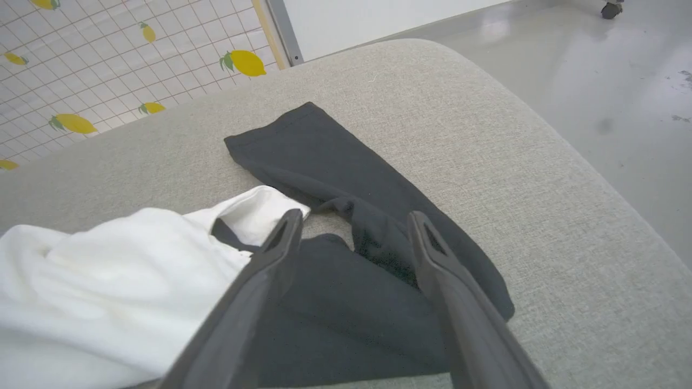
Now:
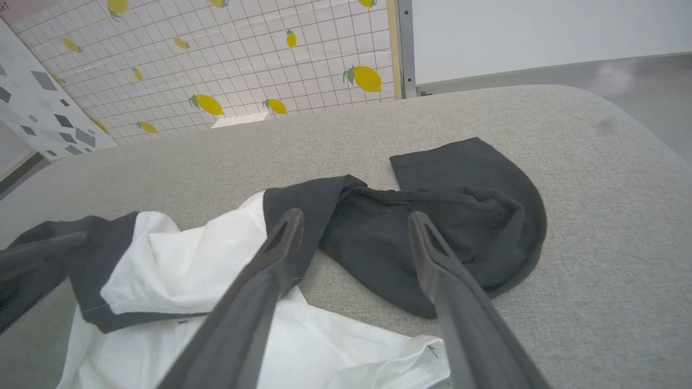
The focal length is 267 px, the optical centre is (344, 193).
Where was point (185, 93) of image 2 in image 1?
[41, 116]
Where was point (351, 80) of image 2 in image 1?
[231, 67]
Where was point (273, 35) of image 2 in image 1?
[126, 32]
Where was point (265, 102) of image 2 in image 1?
[141, 108]
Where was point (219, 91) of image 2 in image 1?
[82, 106]
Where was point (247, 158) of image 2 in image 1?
[85, 174]
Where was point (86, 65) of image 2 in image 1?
out of view
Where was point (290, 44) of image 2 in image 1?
[149, 38]
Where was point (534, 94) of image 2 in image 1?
[375, 51]
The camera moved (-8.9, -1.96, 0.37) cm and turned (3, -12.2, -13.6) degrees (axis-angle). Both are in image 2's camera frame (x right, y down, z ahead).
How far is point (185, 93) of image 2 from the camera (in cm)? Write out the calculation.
In image 1: (41, 116)
Lens distortion: too large to triangulate
Depth by eye ≈ 91.8 cm
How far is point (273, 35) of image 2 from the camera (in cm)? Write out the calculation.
In image 1: (126, 32)
Lens distortion: too large to triangulate
Depth by eye ≈ 74.9 cm
